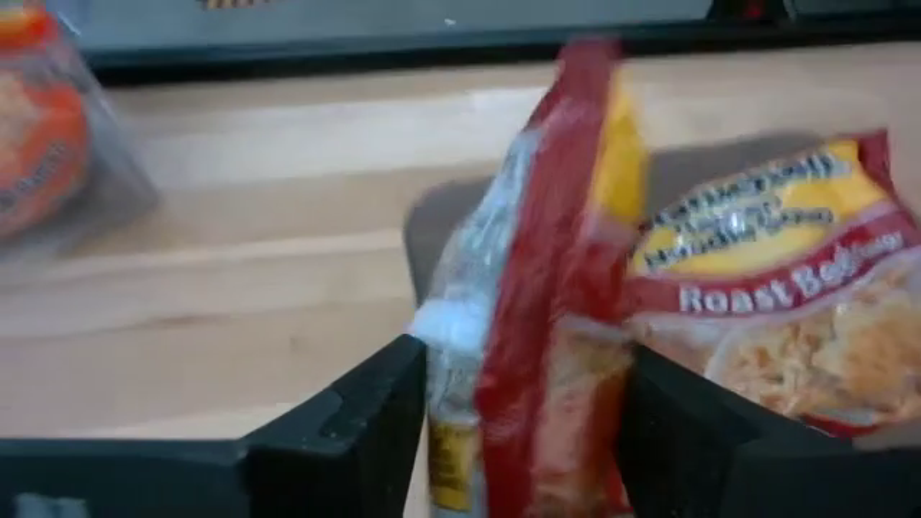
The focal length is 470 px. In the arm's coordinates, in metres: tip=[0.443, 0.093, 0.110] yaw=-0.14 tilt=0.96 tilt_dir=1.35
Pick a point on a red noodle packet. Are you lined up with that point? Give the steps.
Red noodle packet: at (534, 274)
Where the gripper would land, going straight down: (507, 344)
Offset right in the picture ~ 0.000 m
Offset up in the picture ~ 0.000 m
Picture right, in the arm's axes = (cos(yaw), sin(yaw)) = (cos(-0.14), sin(-0.14)) = (0.990, -0.140)
Picture up, in the arm's axes = (-sin(yaw), cos(yaw)) = (0.140, 0.990)
Move = offset right * picture right + offset up * picture up = 0.000 * (0.990, -0.140) + 0.000 * (0.140, 0.990) = (0.000, 0.000) m
Target = tip + move = (0.443, 0.093) + (0.000, 0.000) = (0.443, 0.093) m
Distance to move = sqrt(0.000**2 + 0.000**2) = 0.000 m
Lined up (within 0.02 m)? 0.000 < 0.02, so yes
